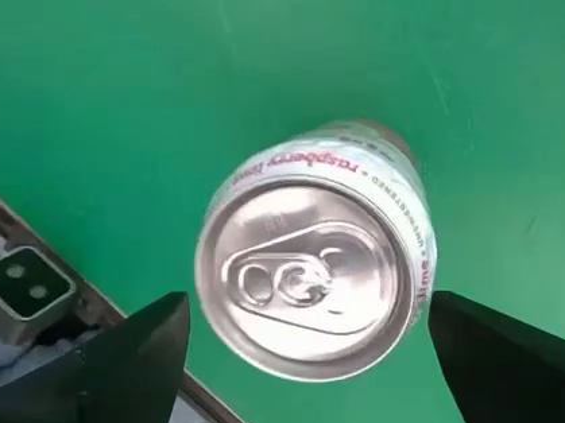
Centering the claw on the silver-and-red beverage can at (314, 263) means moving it 0.2 cm left and 1.2 cm up.
